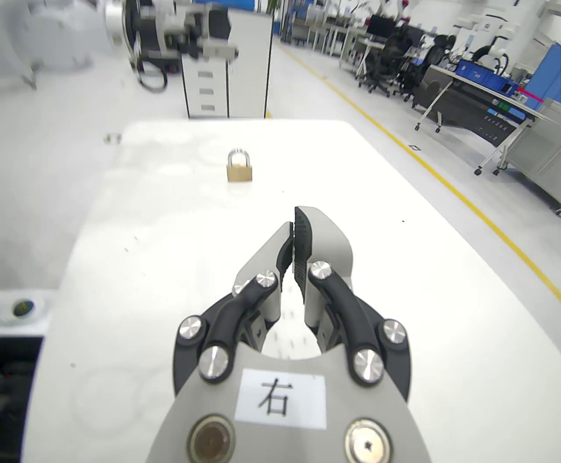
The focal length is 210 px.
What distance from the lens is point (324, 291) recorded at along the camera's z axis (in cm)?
8.1

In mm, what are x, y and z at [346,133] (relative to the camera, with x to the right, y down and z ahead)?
(177, -242, 583)

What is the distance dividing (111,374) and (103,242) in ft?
0.56

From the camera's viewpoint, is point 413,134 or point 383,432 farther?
point 413,134

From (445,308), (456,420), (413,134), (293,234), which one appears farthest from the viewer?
(413,134)

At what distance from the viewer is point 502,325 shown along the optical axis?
0.25 metres

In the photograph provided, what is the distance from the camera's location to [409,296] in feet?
0.87

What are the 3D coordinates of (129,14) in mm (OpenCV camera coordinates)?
(-209, -280, 255)

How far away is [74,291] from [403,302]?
15.43 inches

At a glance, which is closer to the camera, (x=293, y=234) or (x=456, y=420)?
(x=293, y=234)

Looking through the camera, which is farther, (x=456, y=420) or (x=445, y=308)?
(x=445, y=308)

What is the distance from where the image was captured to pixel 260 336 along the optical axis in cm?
8.5

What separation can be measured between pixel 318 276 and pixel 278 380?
0.04 meters

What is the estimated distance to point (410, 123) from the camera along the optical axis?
292.8 centimetres

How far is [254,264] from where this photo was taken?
98 millimetres

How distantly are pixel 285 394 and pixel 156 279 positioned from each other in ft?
0.81

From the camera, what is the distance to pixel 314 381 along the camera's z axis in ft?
0.17

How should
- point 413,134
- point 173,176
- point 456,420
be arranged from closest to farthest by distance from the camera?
point 456,420 → point 173,176 → point 413,134

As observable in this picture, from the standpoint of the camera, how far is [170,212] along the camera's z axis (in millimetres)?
320

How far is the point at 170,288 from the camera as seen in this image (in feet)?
0.78

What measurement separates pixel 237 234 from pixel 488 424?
34.3cm

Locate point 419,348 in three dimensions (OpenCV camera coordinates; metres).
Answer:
(0.148, 0.139, 0.221)

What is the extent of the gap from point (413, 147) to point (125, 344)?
2.96 metres
